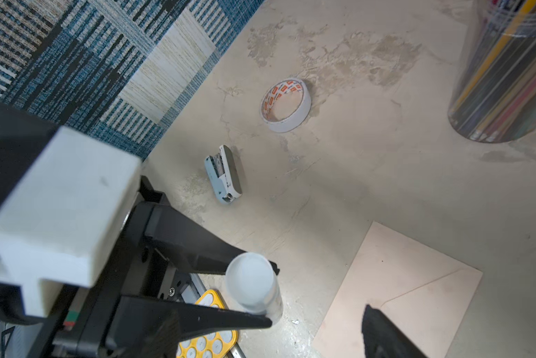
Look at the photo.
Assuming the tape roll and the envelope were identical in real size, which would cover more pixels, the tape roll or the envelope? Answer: The envelope
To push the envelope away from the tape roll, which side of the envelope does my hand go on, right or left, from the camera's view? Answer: Left
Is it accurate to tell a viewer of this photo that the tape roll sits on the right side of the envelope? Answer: No
